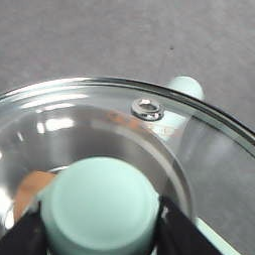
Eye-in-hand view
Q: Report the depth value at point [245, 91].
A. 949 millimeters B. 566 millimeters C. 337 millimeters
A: B.
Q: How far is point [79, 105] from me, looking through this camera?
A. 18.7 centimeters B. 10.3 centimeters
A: A.
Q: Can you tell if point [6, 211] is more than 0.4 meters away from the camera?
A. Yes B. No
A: B.
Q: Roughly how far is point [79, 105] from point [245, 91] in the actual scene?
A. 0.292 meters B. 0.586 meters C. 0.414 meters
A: C.
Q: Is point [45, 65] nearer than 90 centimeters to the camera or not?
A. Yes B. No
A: A.
